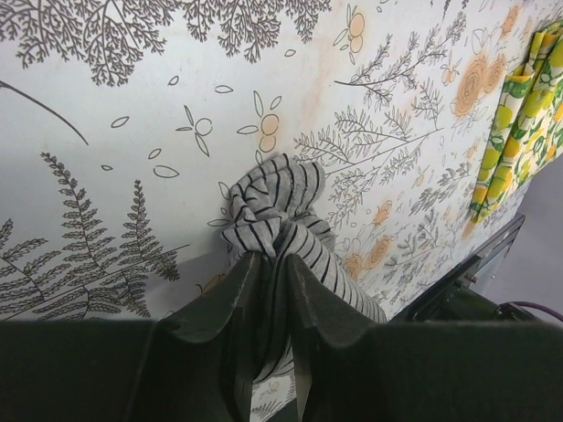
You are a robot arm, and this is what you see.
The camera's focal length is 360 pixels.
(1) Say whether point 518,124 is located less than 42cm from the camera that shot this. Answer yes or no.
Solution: Yes
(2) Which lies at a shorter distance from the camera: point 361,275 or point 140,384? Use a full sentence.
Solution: Of point 361,275 and point 140,384, the lower depth value goes to point 140,384.
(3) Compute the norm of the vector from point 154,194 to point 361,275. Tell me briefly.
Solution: As the crow flies, point 154,194 to point 361,275 is 19.2cm.
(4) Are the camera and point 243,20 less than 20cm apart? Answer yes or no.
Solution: Yes
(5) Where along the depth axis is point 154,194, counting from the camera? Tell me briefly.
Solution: Along the camera's viewing axis, point 154,194 is 12.5cm out.
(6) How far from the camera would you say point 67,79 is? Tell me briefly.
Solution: The photo places point 67,79 at a depth of 9.3cm.
